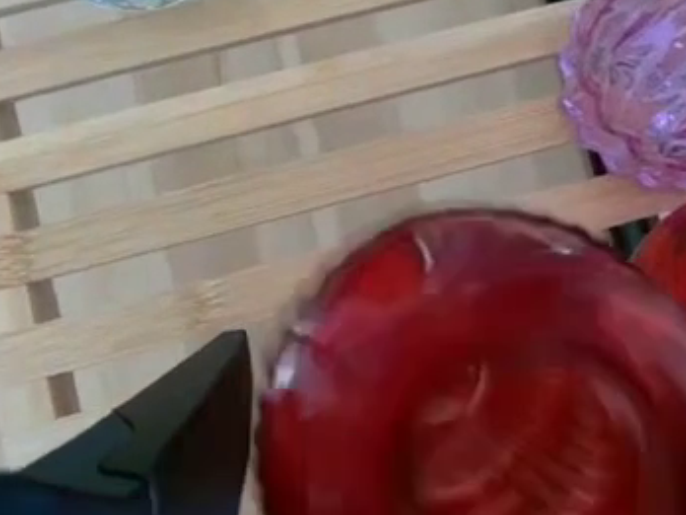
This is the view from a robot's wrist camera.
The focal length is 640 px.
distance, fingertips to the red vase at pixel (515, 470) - 0.04 m
